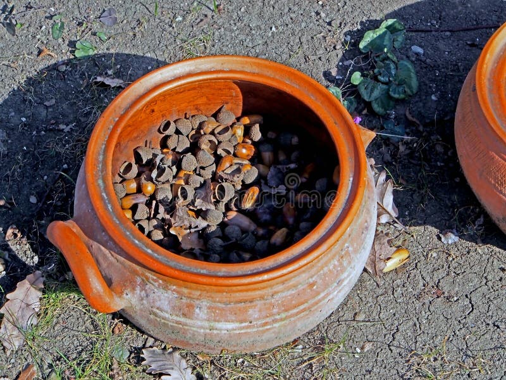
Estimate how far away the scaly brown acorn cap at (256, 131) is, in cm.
283.4
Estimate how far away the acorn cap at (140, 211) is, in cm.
260.4
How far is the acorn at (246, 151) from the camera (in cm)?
279.7
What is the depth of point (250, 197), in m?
2.668
